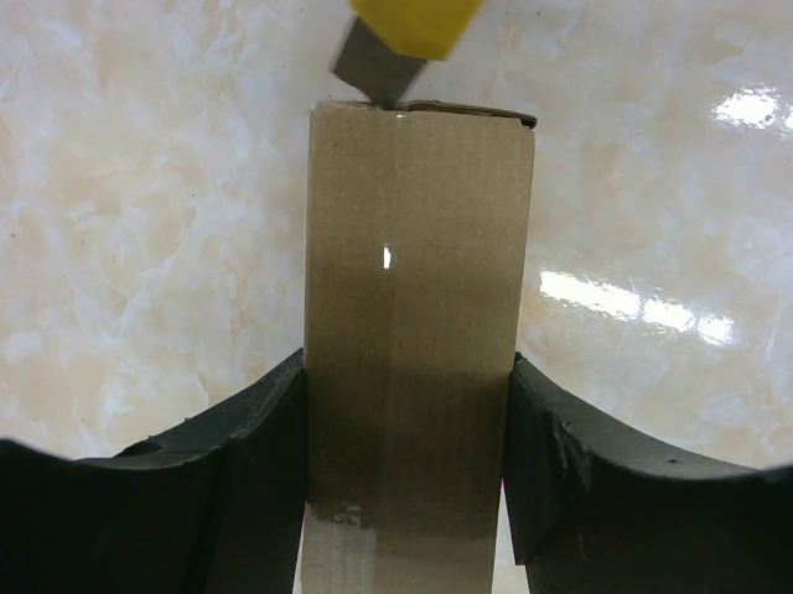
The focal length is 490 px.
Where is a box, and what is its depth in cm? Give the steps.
Pixel: (419, 186)
Endpoints: (305, 345), (513, 351)
Size in the image = √((513 - 305)² + (351 - 345)²) = 208 px
Physical size ≈ 5.0 cm
Distance = focal length × physical size / size in the image = 490 × 5.0 / 208 = 11.8 cm
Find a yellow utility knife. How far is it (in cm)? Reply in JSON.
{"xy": [394, 36], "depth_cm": 8.7}
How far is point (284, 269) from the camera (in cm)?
21.8
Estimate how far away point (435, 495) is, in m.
0.121
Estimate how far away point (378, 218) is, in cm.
11.1
